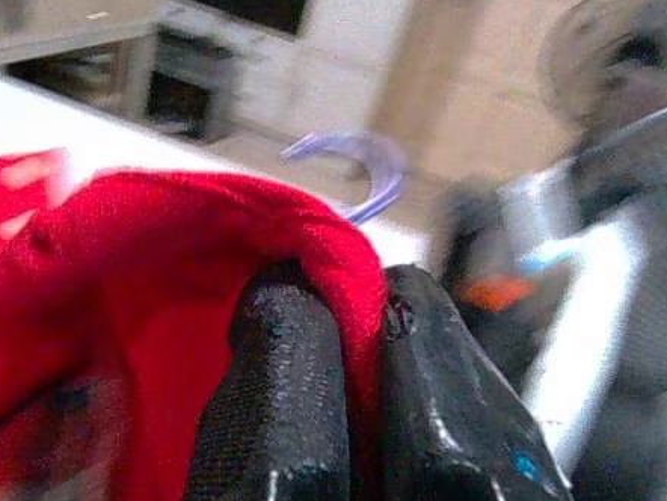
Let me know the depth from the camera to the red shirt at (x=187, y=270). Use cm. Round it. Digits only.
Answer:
10
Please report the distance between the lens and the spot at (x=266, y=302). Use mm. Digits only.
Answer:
71
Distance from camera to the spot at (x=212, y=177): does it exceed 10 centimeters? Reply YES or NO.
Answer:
NO
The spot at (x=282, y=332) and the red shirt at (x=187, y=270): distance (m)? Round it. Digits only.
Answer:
0.03
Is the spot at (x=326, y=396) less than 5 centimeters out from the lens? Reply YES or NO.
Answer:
NO
